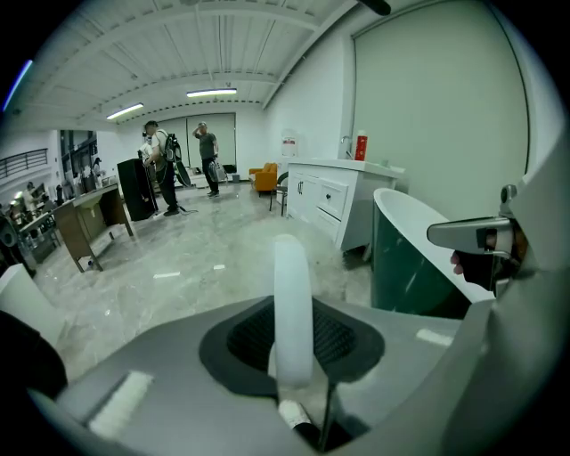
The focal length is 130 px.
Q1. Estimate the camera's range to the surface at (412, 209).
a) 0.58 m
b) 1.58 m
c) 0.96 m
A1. a

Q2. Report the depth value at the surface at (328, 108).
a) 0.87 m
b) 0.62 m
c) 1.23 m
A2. c

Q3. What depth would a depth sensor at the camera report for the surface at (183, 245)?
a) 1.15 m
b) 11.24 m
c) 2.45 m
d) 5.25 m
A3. a

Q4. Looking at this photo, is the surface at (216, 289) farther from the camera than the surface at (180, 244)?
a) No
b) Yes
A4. a

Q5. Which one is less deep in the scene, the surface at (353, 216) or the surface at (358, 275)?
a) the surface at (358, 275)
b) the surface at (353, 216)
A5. b

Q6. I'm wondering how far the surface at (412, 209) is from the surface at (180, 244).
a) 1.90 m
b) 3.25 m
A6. a

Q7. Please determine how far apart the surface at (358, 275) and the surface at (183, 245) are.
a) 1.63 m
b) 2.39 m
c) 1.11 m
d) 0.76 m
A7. a

